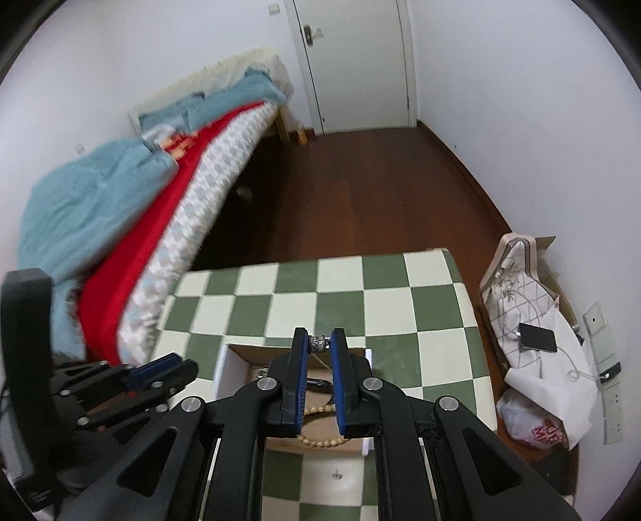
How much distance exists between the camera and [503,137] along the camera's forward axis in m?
0.773

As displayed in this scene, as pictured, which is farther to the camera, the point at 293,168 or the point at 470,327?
the point at 293,168

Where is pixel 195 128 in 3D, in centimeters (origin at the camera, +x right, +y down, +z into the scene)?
(-87.3, -93.8, 139.6)

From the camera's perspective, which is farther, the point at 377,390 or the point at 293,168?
the point at 293,168

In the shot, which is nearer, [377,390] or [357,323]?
[377,390]

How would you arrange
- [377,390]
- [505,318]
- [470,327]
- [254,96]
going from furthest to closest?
[254,96] → [505,318] → [470,327] → [377,390]

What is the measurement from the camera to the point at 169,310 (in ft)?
1.401

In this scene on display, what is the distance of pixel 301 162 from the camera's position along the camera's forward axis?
1711 mm

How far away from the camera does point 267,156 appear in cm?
190.8

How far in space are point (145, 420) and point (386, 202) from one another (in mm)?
1286

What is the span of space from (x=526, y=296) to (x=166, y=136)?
2.240 m

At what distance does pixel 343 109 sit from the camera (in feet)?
6.060

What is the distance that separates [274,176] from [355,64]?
1174mm

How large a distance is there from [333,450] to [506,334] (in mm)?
571

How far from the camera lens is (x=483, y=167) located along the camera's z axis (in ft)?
3.387

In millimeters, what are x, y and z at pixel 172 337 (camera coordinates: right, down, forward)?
(-276, 139, 385)

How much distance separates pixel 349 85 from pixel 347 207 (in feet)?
4.129

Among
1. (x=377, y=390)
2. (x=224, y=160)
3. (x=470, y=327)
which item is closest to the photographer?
(x=377, y=390)

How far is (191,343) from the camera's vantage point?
0.371 metres

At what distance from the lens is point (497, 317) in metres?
0.555

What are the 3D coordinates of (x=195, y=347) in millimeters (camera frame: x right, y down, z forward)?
(-214, 146, 365)

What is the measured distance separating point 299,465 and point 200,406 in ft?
0.880

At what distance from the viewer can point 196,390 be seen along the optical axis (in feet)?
1.025
